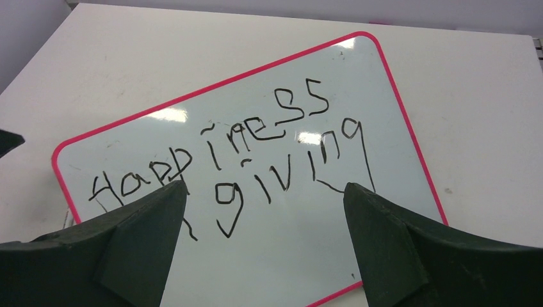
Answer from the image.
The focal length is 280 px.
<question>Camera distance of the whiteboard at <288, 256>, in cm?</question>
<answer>around 34.4 cm</answer>
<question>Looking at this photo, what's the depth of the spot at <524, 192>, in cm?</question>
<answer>around 42.0 cm</answer>
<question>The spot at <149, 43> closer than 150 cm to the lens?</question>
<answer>yes</answer>
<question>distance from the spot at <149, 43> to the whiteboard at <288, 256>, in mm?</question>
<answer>around 601 mm</answer>
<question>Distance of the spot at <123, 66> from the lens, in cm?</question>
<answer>around 63.8 cm</answer>
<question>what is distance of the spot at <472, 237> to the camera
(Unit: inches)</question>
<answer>around 3.0 in</answer>
